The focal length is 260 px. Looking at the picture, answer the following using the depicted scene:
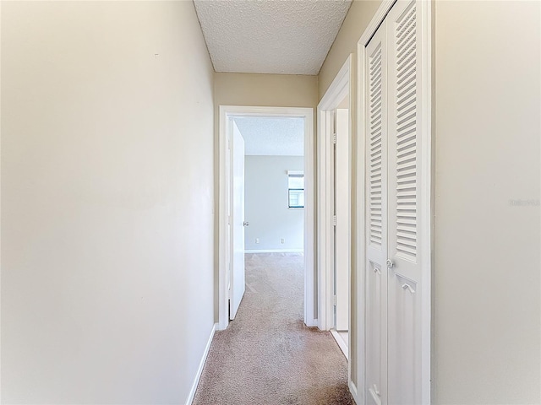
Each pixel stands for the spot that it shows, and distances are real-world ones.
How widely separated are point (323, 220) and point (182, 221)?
1361 millimetres

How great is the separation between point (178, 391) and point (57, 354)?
102 cm

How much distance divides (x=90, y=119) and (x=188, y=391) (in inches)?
60.5

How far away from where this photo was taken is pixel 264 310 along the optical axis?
9.23 ft

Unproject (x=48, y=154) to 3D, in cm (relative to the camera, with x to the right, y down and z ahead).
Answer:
(-43, -9, 50)

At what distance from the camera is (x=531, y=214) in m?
0.57

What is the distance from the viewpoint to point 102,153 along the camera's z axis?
0.67 m

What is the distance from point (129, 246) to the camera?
2.66 ft

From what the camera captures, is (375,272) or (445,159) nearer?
(445,159)

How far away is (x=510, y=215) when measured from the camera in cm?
62

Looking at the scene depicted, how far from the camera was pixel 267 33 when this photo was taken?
6.13ft

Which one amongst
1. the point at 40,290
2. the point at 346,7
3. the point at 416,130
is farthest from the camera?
the point at 346,7

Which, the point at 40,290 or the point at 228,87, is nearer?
the point at 40,290

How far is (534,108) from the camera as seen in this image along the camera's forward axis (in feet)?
1.84

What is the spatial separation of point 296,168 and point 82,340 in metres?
6.10

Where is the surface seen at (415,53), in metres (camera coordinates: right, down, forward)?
(0.53, -0.55, 0.94)

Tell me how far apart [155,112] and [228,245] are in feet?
5.54

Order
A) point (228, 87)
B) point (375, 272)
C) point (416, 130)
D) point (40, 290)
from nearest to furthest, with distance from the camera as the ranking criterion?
point (40, 290)
point (416, 130)
point (375, 272)
point (228, 87)

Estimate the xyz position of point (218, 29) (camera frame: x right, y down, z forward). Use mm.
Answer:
(-368, -1230, 1822)

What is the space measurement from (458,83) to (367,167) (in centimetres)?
64

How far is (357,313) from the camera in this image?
1521 mm

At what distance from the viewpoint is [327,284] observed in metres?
2.36

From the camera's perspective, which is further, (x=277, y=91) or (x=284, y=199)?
(x=284, y=199)
